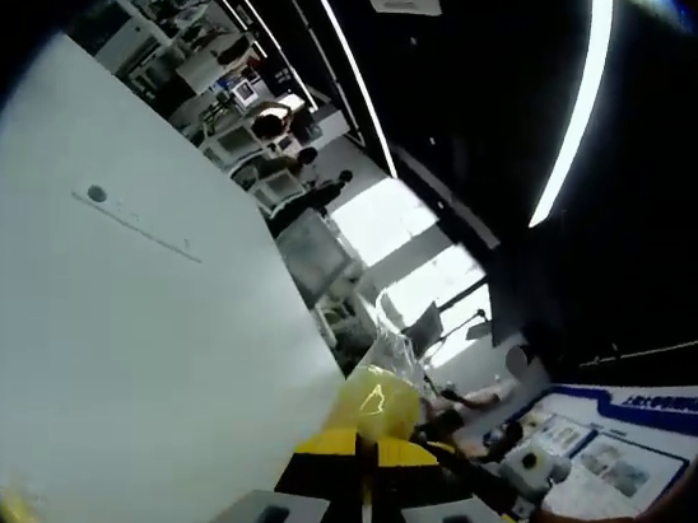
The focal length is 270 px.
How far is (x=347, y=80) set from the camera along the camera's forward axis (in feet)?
13.011

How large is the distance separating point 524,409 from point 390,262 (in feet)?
10.152

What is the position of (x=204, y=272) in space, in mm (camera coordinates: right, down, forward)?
(-256, 12, 429)

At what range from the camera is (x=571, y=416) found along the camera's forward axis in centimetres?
159.6

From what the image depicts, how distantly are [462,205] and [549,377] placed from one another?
2.776 metres

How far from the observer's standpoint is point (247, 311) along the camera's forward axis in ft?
1.614

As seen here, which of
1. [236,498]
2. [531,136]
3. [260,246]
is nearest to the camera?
[236,498]

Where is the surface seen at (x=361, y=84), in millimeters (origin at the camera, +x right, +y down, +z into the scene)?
(116, -2569, 3267)

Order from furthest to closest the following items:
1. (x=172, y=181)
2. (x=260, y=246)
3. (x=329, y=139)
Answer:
(x=329, y=139)
(x=260, y=246)
(x=172, y=181)

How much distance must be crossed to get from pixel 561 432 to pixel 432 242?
3.425 metres

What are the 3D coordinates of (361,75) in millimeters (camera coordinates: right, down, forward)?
(108, -2654, 3145)

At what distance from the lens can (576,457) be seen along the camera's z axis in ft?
3.322

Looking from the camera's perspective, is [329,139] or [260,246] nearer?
[260,246]

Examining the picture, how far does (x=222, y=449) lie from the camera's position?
0.221 m

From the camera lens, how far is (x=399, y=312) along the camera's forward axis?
4.058 m

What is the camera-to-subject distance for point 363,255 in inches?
180.94

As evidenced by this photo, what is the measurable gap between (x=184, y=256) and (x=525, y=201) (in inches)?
118.41

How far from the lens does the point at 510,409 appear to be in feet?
8.994

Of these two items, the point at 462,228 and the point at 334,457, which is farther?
the point at 462,228

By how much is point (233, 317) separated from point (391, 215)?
4490mm

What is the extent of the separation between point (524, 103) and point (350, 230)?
3600mm

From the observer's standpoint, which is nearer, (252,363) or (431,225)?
(252,363)

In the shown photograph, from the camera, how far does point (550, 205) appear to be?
1.608m
